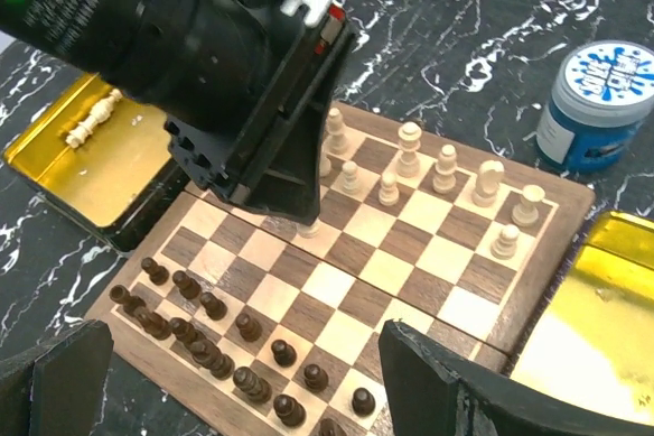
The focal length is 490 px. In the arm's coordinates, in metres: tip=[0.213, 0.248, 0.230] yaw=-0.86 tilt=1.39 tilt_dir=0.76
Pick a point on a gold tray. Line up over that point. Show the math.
Gold tray: pixel (631, 353)
Going straight down, the gripper lands at: (319, 429)
Error right in the image ≈ 0.197 m
Error up in the image ≈ 0.046 m
Image right, in the arm's axes = (cos(yaw), sin(yaw)) = (cos(-0.86), sin(-0.86)) = (0.652, -0.758)
Image up, in the arm's axes = (-sin(yaw), cos(yaw)) = (0.758, 0.652)
Move = error right * image right + error up * image up = 0.197 * (0.652, -0.758) + 0.046 * (0.758, 0.652) = (0.163, -0.119) m
Goal = tip + move = (0.213, 0.248) + (0.163, -0.119) = (0.376, 0.129) m
Length of the move = sqrt(0.163^2 + (-0.119)^2) = 0.202 m
Lined up before the move (within 0.02 m)? 0.202 >= 0.02, so no
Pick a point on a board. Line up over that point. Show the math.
Board: pixel (320, 286)
Going straight down, the gripper lands at: (319, 429)
Error right in the image ≈ 0.003 m
Error up in the image ≈ 0.108 m
Image right, in the arm's axes = (cos(yaw), sin(yaw)) = (cos(-0.86), sin(-0.86)) = (0.652, -0.758)
Image up, in the arm's axes = (-sin(yaw), cos(yaw)) = (0.758, 0.652)
Move = error right * image right + error up * image up = 0.003 * (0.652, -0.758) + 0.108 * (0.758, 0.652) = (0.084, 0.068) m
Goal = tip + move = (0.213, 0.248) + (0.084, 0.068) = (0.297, 0.316) m
Length of the move = sqrt(0.084^2 + 0.068^2) = 0.108 m
Lined up before the move (within 0.02 m)? 0.108 >= 0.02, so no
